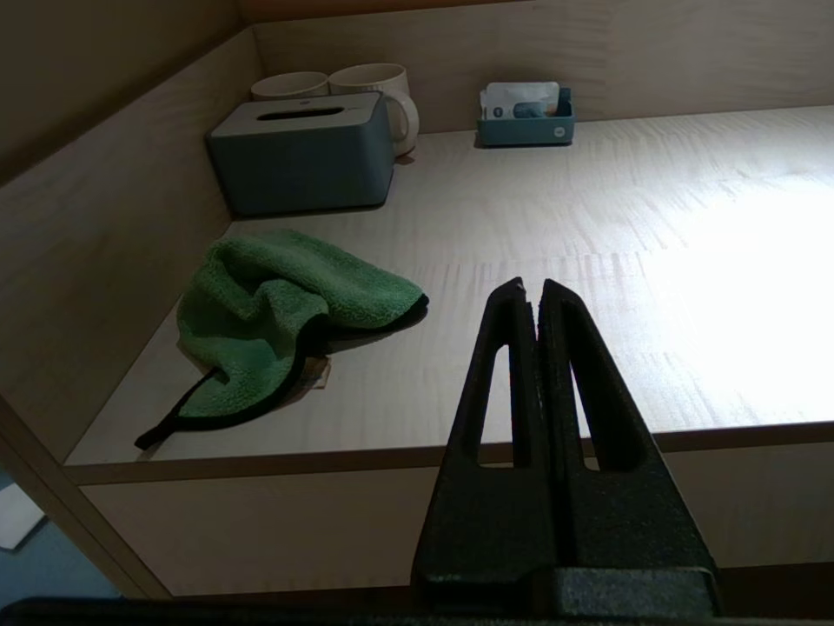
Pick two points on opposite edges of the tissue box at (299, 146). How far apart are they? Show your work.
True size ≈ 12.1 cm
Edges: (295, 99), (305, 211)
Size in pixels = √((305 - 295)² + (211 - 99)²) = 112 px
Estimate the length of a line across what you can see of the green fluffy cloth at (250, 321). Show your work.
True size ≈ 11.3 cm
Edges: (208, 252), (290, 386)
Size in pixels = √((290 - 208)² + (386 - 252)²) = 157 px
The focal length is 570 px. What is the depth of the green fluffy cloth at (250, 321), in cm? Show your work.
Depth = focal length × true size / size in pixels = 570 × 11.3 / 157 = 41.0 cm
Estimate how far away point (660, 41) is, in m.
0.682
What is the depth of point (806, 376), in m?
0.362
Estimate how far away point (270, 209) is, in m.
0.576
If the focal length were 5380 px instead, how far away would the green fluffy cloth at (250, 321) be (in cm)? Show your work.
Depth = focal length × true size / size in pixels = 5380 × 11.3 / 157 = 387.2 cm
